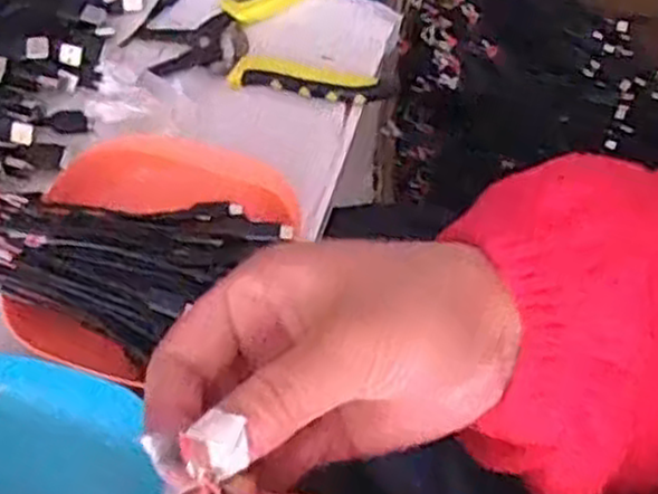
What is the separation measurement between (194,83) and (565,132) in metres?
0.25

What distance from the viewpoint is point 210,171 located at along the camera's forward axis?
1.582 ft

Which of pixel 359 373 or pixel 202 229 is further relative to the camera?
pixel 202 229

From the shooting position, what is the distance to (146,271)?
1.448ft

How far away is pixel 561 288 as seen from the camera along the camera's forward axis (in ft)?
0.91

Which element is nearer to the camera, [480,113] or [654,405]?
[654,405]

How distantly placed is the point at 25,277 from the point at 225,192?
11.5 centimetres

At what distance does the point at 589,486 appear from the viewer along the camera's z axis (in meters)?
0.30

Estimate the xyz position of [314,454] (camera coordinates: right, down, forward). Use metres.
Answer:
(-0.005, 0.068, 0.289)

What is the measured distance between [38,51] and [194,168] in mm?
135

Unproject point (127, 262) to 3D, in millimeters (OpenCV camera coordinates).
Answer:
(-102, 8, 443)

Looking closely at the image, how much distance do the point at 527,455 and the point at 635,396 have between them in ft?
0.15

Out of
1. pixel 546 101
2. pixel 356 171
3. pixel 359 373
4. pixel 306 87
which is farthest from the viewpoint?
pixel 356 171

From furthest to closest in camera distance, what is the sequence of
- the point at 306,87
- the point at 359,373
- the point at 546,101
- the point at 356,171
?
the point at 356,171, the point at 546,101, the point at 306,87, the point at 359,373

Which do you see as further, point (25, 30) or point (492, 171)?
point (492, 171)

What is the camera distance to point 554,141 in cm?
58.9

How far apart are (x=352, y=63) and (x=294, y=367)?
32.7 cm

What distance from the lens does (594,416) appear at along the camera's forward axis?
283 millimetres

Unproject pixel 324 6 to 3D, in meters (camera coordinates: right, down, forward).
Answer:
(-0.003, -0.155, 0.556)

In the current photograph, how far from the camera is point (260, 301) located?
282 millimetres

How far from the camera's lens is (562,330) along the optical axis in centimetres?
27.9

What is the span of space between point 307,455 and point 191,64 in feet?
1.05

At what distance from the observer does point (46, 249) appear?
1.440 feet
